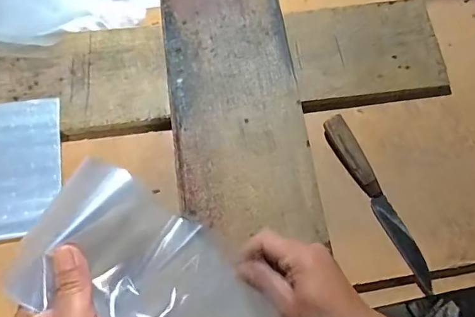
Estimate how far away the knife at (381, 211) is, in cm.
56.1
